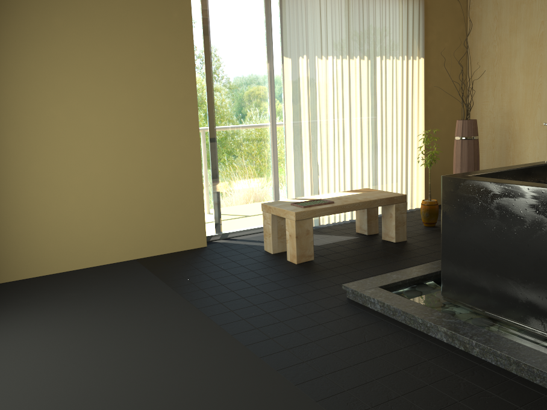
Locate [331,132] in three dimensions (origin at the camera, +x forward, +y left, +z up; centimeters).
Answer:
(516, -56, 70)

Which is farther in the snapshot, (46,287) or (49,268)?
(49,268)

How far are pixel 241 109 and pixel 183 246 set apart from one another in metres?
1.35

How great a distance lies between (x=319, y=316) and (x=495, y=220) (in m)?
1.07

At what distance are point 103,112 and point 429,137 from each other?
11.5 ft

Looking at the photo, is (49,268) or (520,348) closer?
(520,348)

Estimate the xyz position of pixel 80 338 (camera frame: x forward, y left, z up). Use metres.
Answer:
(2.88, 1.04, -0.71)

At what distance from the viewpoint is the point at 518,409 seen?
6.76 feet

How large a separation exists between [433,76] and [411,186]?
48.4 inches

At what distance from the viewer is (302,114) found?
495cm

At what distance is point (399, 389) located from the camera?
2234 millimetres

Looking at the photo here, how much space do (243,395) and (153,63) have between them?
9.48 ft

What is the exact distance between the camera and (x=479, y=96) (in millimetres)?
5925

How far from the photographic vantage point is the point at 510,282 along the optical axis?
2.72 meters

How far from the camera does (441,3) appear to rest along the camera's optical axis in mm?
5694

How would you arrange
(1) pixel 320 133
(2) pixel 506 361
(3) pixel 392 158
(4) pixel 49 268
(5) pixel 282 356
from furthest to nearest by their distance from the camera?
(3) pixel 392 158, (1) pixel 320 133, (4) pixel 49 268, (5) pixel 282 356, (2) pixel 506 361

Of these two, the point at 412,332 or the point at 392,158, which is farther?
the point at 392,158

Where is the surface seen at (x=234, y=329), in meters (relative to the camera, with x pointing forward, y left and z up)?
(2.91, 0.21, -0.67)

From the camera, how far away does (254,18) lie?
15.8 ft

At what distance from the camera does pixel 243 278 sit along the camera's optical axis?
12.3 ft

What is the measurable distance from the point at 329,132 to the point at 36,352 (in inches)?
130

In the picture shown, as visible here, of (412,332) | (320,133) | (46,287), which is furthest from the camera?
(320,133)

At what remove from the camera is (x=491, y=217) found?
9.06 ft
